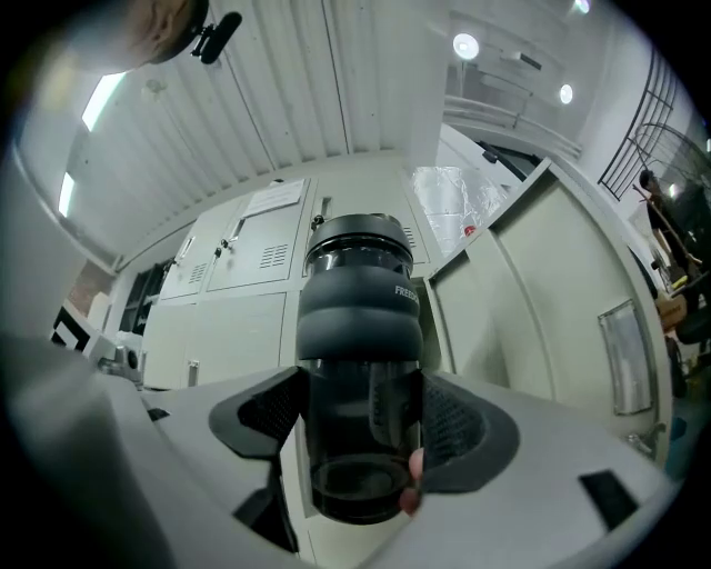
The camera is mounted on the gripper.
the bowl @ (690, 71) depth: Can't see any bowl.
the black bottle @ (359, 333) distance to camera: 8.9 cm.
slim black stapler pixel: Not in frame.
